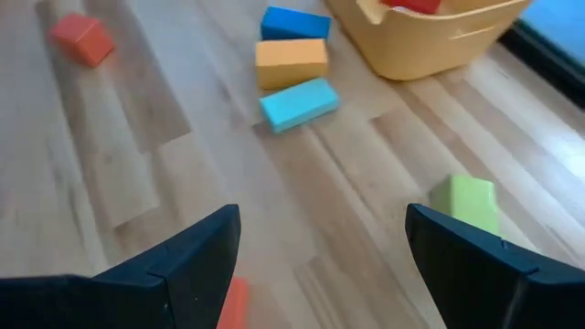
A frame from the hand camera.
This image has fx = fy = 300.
Gripper pointing at the trio located at (294, 63) with under 0.039 metres of offset from its axis?
=> no
Would a 0.37 metres advance of the TCP along its approach vector fall short of the trio located at (294, 63)?
=> no
Sideways distance, fingertips to the green block located at (464, 201), in meters?
=> right: 0.100 metres
Would the gripper still be short of the green block located at (464, 201) after advancing 0.05 metres in the direction it points?
=> yes
